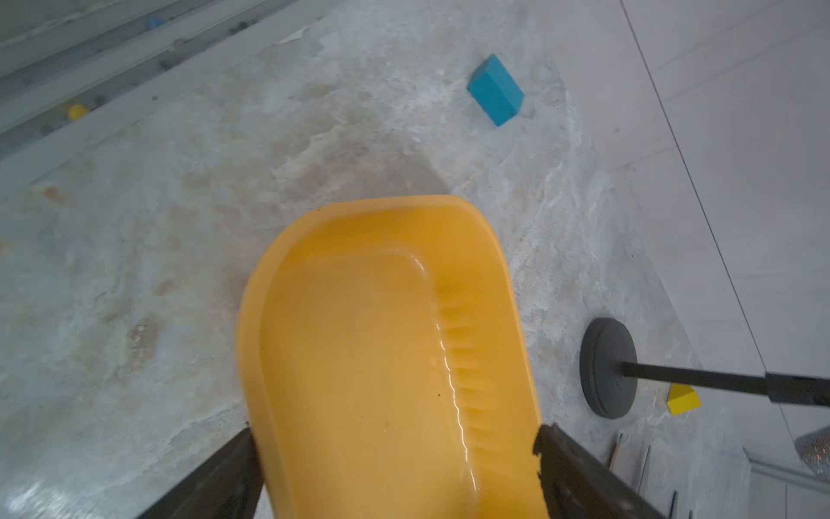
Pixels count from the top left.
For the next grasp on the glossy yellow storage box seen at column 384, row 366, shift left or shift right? Left.
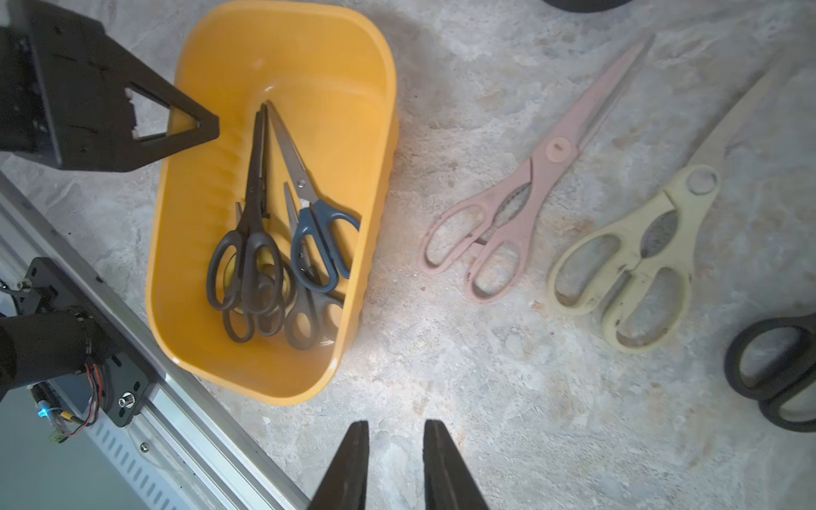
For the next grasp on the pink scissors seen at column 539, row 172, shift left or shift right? Right.
